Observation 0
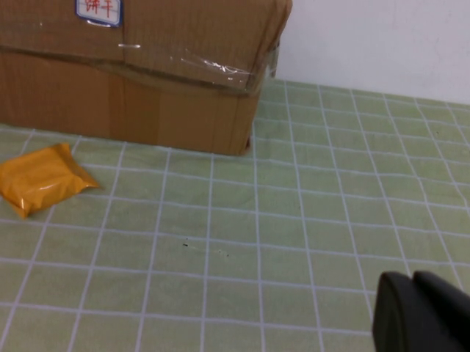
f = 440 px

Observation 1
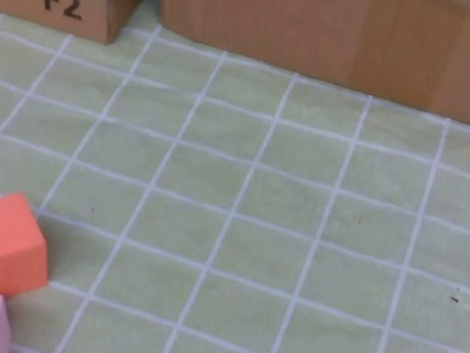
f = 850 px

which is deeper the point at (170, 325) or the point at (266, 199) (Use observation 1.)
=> the point at (266, 199)
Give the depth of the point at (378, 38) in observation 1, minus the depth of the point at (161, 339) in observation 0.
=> 6 inches
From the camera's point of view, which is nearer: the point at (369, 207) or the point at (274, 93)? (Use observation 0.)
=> the point at (369, 207)
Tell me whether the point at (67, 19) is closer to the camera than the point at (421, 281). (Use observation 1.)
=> nope
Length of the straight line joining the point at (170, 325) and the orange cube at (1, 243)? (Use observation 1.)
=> 4 inches
